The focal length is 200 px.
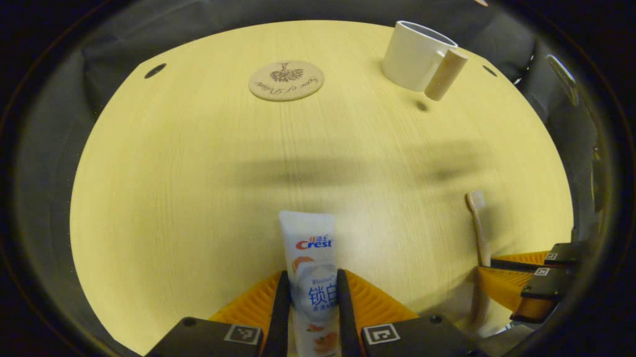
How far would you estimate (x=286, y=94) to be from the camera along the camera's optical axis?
0.683 ft

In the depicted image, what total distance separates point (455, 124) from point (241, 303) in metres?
0.306

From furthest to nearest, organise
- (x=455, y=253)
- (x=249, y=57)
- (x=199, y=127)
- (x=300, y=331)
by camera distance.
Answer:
(x=249, y=57), (x=199, y=127), (x=455, y=253), (x=300, y=331)

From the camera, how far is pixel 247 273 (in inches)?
5.58

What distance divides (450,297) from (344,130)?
0.233m

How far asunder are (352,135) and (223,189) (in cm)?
13.8

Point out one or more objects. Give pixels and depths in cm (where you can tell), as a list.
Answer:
- cup (413, 57): 18.3 cm
- toothbrush (479, 225)
- wooden desktop (190, 169): 17.3 cm
- white toothpaste tube (313, 277): 10.4 cm
- round cork coaster (286, 81): 21.8 cm

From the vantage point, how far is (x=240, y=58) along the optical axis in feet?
0.803

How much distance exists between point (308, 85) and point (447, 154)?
0.186m

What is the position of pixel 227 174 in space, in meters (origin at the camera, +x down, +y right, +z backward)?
(-0.005, -0.085, -0.173)

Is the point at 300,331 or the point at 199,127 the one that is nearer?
the point at 300,331

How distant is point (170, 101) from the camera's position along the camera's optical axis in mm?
212

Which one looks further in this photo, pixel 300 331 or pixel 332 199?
pixel 332 199

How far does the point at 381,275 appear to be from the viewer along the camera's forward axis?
148 mm

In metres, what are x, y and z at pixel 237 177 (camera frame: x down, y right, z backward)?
(-0.002, -0.073, -0.172)

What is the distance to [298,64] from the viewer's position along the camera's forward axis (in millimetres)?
234

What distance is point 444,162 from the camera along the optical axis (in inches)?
7.43

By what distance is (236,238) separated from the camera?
0.499 feet
